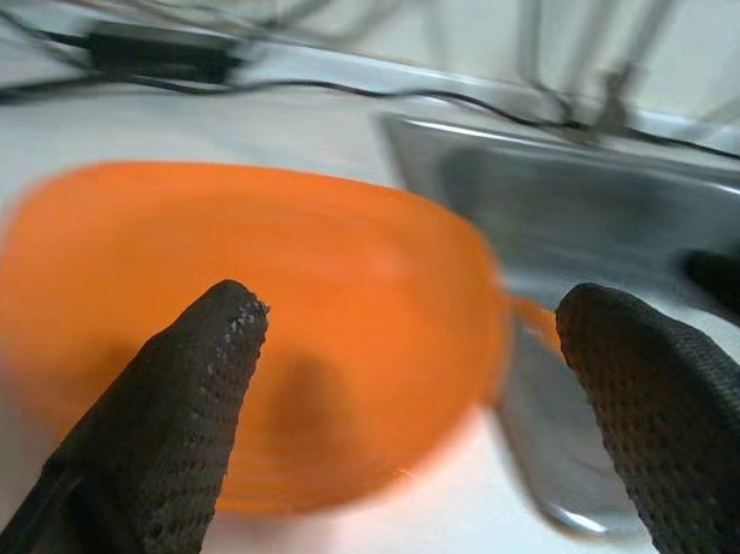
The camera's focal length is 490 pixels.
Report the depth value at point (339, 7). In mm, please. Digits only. 486
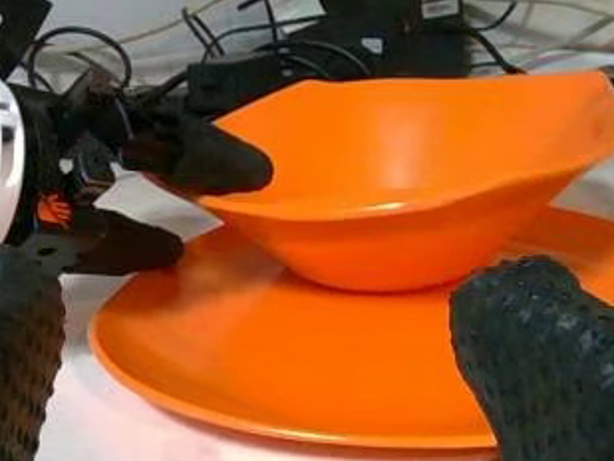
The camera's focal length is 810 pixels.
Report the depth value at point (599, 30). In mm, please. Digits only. 644
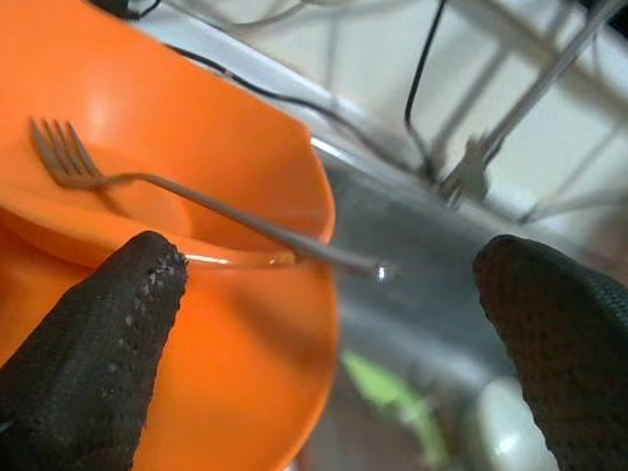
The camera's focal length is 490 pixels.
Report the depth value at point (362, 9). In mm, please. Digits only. 506
